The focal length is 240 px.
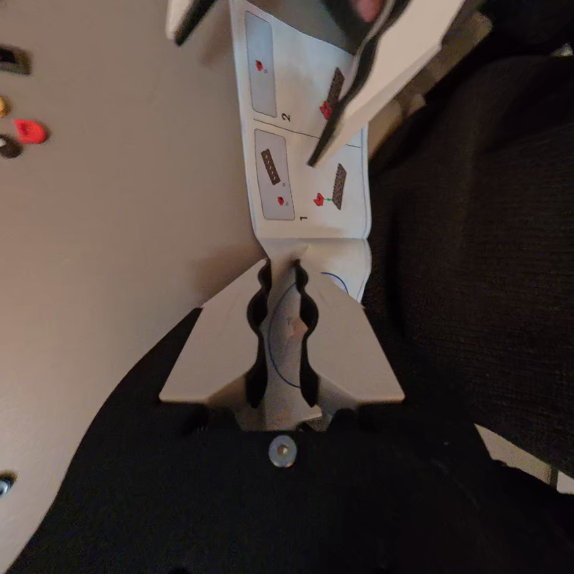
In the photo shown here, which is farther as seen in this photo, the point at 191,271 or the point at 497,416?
the point at 497,416

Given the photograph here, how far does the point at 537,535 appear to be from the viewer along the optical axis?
168 mm

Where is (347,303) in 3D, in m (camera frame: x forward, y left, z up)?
(0.099, -0.025, -0.007)

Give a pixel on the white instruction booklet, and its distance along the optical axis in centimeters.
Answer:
[310,198], 17.0 centimeters

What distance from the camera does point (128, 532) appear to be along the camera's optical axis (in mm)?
40

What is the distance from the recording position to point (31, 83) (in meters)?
0.097

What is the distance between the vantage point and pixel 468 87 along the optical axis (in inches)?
8.60

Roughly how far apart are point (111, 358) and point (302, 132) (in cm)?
17.5

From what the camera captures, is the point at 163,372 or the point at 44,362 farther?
the point at 44,362

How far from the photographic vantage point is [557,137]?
171 mm

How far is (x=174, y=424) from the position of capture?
58 millimetres

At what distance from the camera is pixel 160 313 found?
124 millimetres

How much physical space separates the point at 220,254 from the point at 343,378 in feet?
0.327

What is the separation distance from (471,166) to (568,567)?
0.917ft

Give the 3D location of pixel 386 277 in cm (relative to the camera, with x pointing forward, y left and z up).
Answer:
(21.6, -8.9, 0.9)

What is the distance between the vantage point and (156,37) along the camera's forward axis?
0.118 m

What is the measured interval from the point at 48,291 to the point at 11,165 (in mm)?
51

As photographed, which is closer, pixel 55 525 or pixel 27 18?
pixel 55 525
